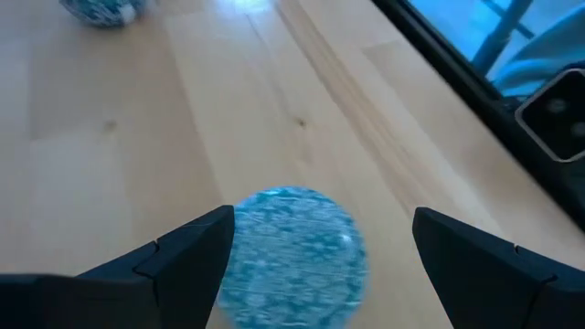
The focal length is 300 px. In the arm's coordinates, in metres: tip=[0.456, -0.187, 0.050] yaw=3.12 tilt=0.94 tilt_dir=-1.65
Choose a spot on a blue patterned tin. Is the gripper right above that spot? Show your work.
Blue patterned tin: at (292, 257)
Going straight down, the gripper lands at: (318, 229)
Gap right in the picture ~ -0.011 m
Gap up in the picture ~ -0.011 m
Picture right, in the arm's axes = (cos(yaw), sin(yaw)) = (cos(3.12), sin(3.12)) = (-1.000, 0.022)
Picture up, in the arm's axes = (-sin(yaw), cos(yaw)) = (-0.022, -1.000)
Move = gap right * picture right + gap up * picture up = -0.011 * (-1.000, 0.022) + (-0.011) * (-0.022, -1.000) = (0.011, 0.011) m
Goal = tip + move = (0.456, -0.187) + (0.011, 0.011) = (0.467, -0.176) m
Distance to move = sqrt(0.011**2 + 0.011**2) = 0.016 m
Lined up (within 0.02 m)? 0.016 < 0.02, so yes
